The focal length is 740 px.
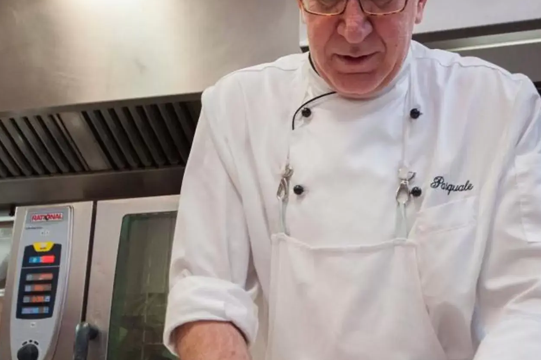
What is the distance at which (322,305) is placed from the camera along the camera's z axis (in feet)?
3.68

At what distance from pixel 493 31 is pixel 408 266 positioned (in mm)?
807

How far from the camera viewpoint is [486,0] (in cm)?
170

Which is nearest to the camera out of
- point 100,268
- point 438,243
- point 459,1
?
point 438,243

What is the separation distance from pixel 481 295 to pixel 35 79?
1.60 m

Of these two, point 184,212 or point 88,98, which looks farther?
point 88,98

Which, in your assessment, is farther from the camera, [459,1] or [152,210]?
[152,210]

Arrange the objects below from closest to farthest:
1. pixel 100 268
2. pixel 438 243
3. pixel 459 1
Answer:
pixel 438 243, pixel 459 1, pixel 100 268

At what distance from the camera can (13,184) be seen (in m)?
2.59

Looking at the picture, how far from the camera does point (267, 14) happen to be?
2.07 meters

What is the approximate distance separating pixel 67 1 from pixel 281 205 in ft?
4.49

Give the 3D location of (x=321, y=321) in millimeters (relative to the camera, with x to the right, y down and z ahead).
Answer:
(78, 216, 1120)

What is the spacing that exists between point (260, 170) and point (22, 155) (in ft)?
4.86

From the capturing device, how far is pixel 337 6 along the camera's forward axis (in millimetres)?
1138

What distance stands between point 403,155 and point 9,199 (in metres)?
1.81

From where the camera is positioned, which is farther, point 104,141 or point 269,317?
point 104,141

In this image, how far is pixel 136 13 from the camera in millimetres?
2199

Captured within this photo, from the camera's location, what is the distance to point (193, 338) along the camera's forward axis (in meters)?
1.07

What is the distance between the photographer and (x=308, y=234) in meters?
1.17

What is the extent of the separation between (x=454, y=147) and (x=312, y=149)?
0.76 ft

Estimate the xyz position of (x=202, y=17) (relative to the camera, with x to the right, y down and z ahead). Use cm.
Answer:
(-19, -46, 213)

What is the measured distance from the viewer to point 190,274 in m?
1.17

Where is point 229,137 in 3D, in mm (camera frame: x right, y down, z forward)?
(-70, -72, 1286)
